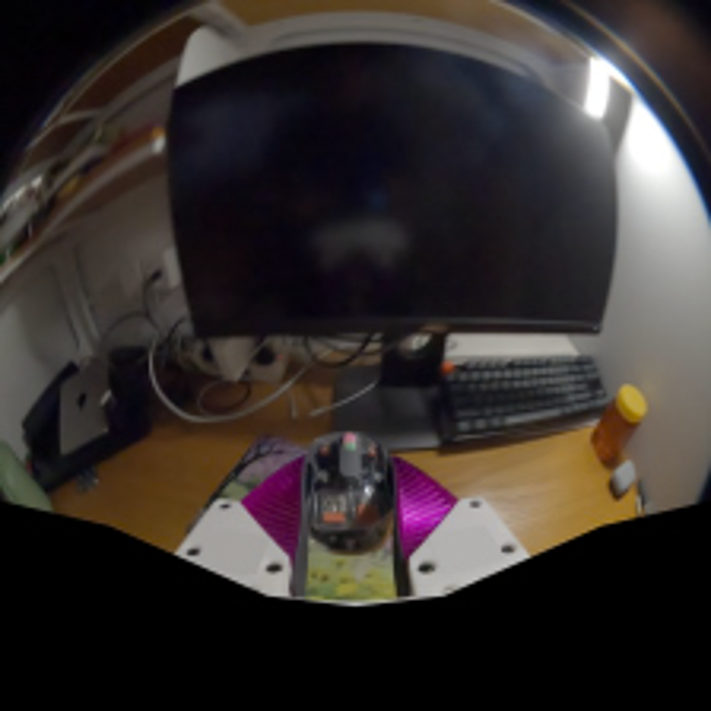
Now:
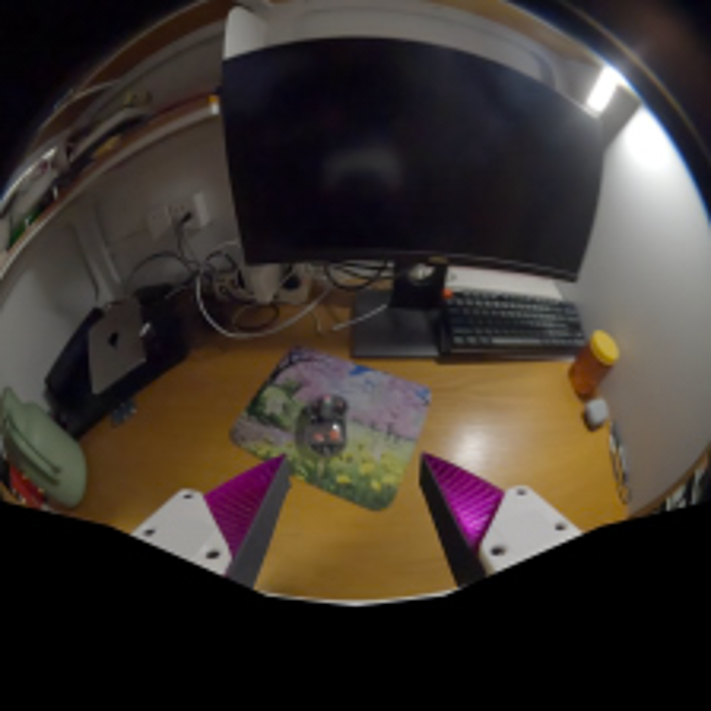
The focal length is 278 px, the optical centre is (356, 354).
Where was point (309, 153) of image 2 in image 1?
[262, 191]
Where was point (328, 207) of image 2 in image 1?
[287, 263]
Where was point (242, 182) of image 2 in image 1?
[187, 232]
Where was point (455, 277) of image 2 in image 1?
[456, 345]
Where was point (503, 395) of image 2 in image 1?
[518, 483]
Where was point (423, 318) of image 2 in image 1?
[419, 399]
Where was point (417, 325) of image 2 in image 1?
[412, 407]
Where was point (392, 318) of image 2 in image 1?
[381, 400]
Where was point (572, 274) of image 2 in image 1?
[594, 325]
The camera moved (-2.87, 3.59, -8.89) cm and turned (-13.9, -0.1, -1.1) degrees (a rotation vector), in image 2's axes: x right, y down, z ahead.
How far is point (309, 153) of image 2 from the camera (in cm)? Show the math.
In image 1: (262, 191)
Lens distortion: too large to triangulate
Depth: about 26.2 cm
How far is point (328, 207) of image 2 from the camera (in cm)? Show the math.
In image 1: (287, 263)
Lens distortion: too large to triangulate
Depth: about 31.5 cm
